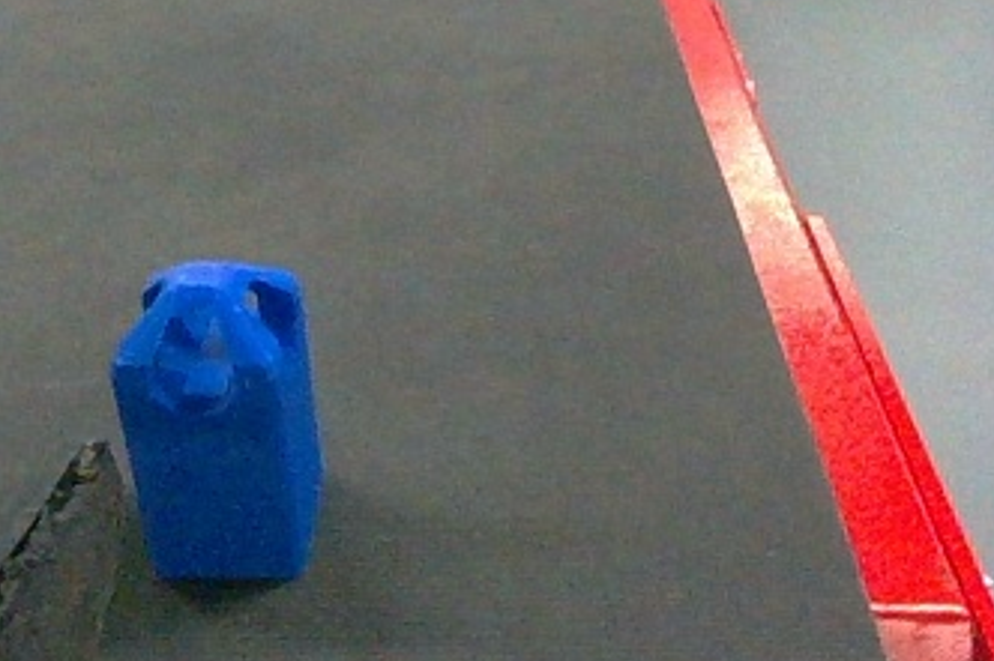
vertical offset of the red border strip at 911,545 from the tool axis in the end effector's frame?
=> It's 22.2 cm down.
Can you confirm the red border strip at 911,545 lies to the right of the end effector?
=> yes
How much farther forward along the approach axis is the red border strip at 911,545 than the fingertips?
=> 19.4 cm ahead.
